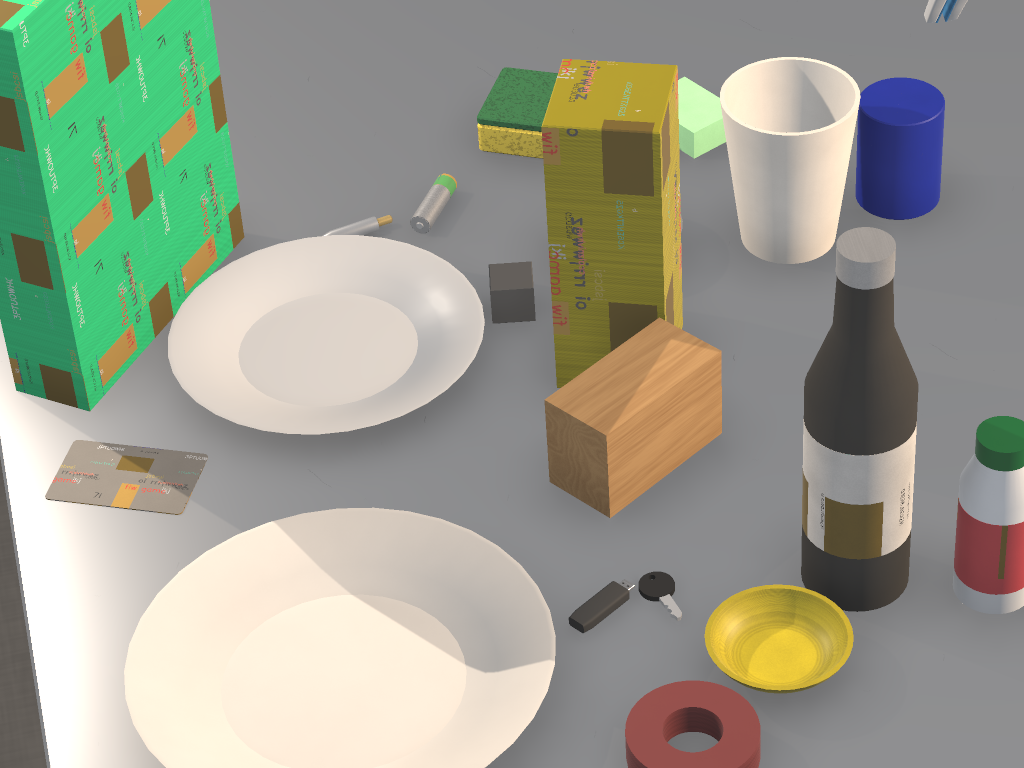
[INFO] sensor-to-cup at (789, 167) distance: 5.5 feet
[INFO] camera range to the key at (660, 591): 5.0 feet
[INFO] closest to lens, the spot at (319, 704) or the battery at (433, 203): The spot at (319, 704)
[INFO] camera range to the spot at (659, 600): 5.0 feet
